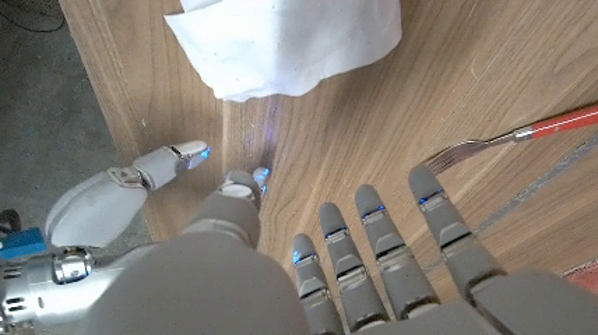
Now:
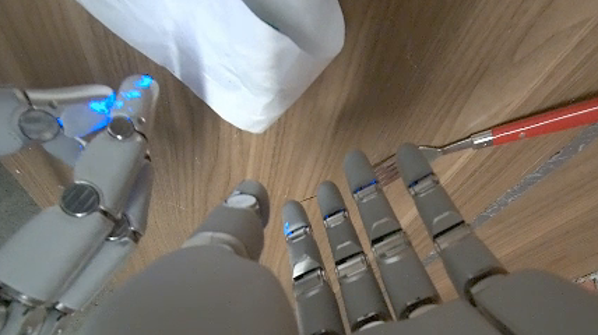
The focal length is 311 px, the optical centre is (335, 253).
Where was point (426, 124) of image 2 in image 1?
[478, 122]
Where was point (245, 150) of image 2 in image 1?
[326, 146]
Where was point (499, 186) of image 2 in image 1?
[532, 173]
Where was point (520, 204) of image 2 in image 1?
[548, 189]
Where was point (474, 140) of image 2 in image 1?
[516, 134]
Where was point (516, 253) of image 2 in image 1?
[540, 235]
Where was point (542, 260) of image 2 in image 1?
[563, 242]
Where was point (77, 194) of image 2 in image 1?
moved
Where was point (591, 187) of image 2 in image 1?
out of view
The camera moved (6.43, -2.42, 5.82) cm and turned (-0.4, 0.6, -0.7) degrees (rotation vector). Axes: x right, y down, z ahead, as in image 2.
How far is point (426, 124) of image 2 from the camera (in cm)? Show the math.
Match in image 1: (478, 122)
Lens distortion: small, but non-square pixels can throw off triangulation
Depth ≈ 23.9 cm
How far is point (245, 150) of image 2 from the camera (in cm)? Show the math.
Match in image 1: (326, 146)
Lens distortion: small, but non-square pixels can throw off triangulation
Depth ≈ 26.2 cm
